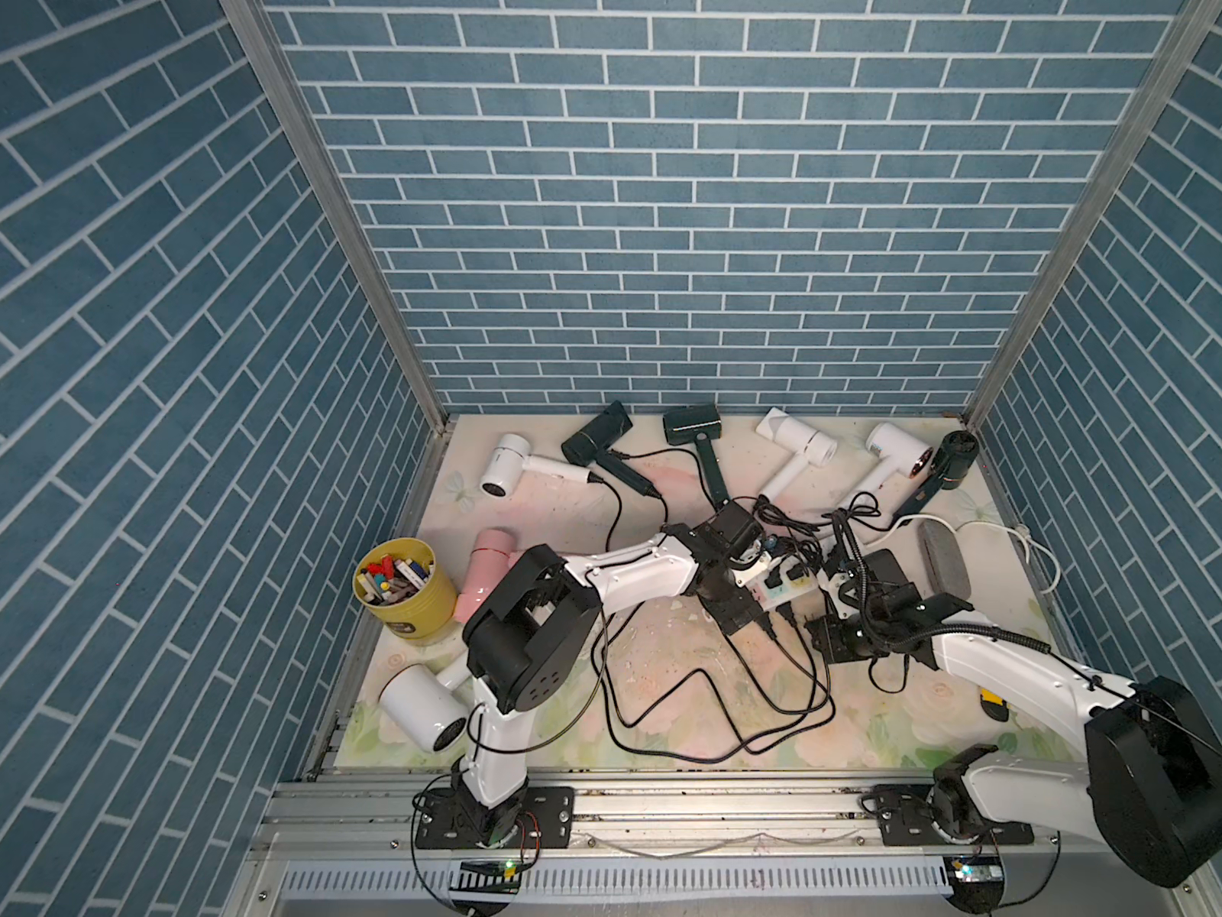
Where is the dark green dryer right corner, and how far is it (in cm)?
(949, 465), 106.8 cm
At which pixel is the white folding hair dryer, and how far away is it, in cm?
(810, 446), 111.3 cm
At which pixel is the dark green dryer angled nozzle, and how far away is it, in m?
(590, 444), 1.115 m
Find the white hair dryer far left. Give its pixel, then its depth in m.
(512, 456), 1.093 m
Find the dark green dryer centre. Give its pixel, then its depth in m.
(700, 424), 1.141 m
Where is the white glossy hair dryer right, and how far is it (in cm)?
(895, 449), 112.5 cm
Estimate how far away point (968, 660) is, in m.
0.58
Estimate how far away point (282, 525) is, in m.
0.78
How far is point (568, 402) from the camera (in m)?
1.25
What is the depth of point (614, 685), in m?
0.85
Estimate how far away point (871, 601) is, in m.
0.70
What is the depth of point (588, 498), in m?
1.10
